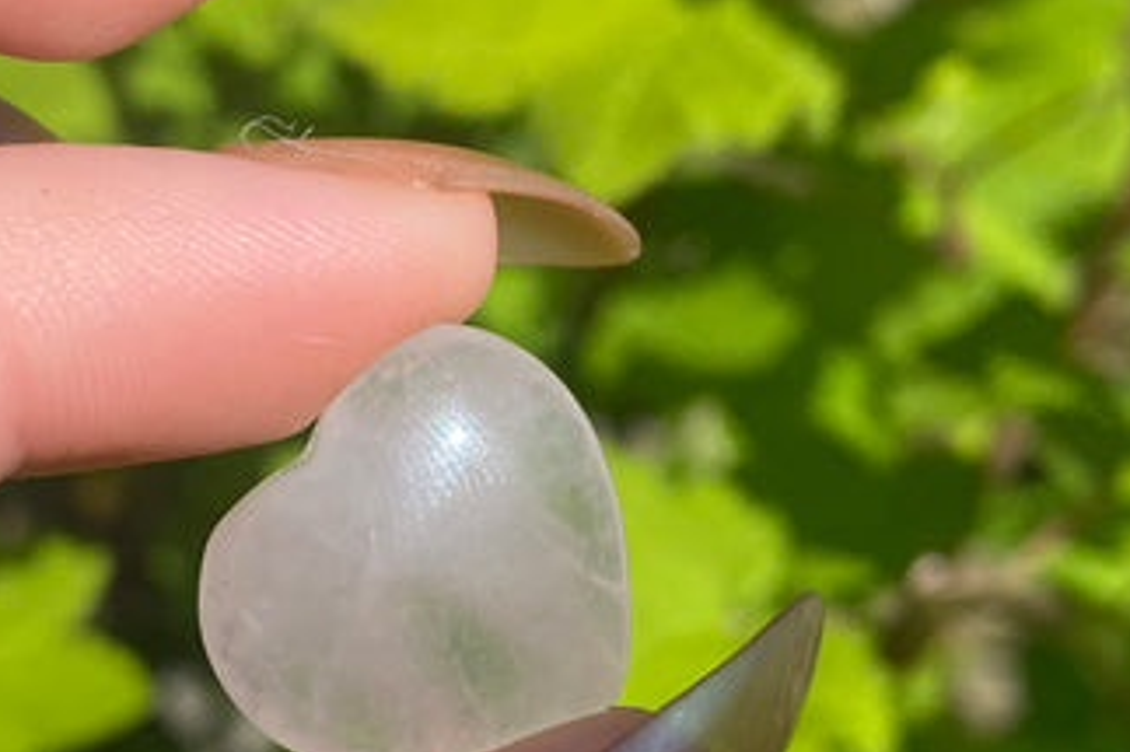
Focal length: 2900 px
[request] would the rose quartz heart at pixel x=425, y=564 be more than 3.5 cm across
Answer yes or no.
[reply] no
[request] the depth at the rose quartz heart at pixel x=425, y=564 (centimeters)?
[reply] 12.9
